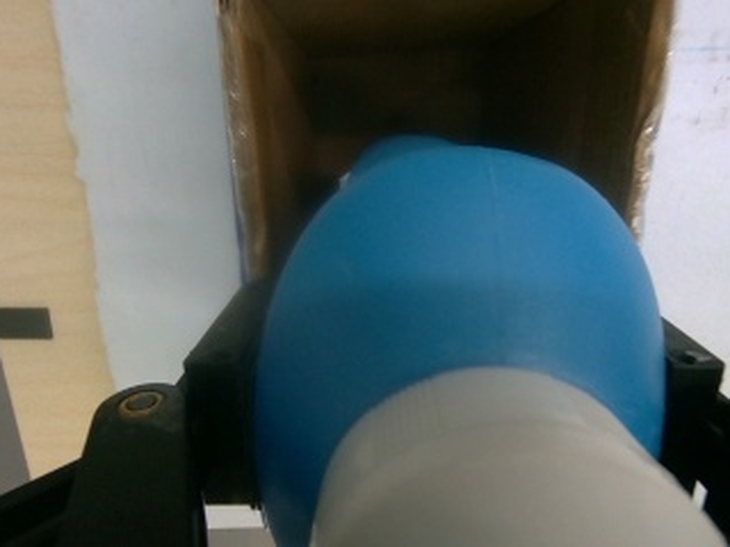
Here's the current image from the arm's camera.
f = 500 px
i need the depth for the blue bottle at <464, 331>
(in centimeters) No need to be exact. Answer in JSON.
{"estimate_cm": 6}
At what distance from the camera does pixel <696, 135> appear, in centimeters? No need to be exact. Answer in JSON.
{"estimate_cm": 27}
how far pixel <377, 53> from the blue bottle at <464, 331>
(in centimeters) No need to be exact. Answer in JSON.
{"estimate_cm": 23}
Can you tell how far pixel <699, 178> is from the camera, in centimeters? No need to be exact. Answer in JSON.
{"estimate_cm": 28}
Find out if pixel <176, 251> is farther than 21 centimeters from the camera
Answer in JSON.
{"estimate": true}
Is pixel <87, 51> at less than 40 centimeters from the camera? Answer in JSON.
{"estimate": true}
